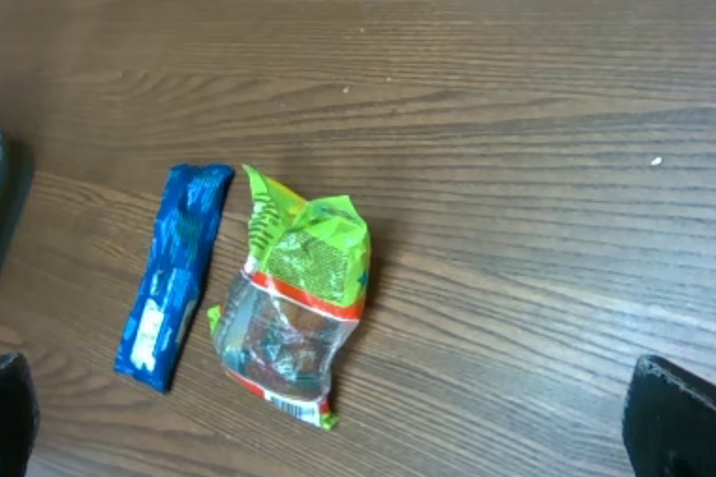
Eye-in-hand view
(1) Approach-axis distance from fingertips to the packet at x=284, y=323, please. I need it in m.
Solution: approximately 0.249 m
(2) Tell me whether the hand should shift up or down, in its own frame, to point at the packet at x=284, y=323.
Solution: down
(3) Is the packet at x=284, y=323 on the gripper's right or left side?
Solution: left
